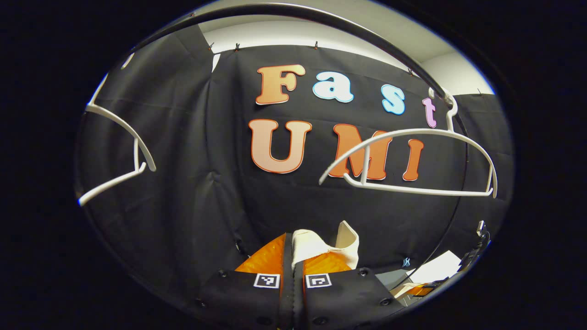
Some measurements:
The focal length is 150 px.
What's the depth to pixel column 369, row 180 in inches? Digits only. 28.1
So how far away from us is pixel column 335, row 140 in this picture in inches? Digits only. 28.3
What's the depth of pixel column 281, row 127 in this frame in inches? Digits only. 29.0
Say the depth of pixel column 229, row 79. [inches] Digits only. 28.1
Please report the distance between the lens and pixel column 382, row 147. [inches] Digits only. 26.8
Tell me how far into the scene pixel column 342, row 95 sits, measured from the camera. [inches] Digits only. 27.5
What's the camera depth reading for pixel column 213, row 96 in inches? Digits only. 27.7
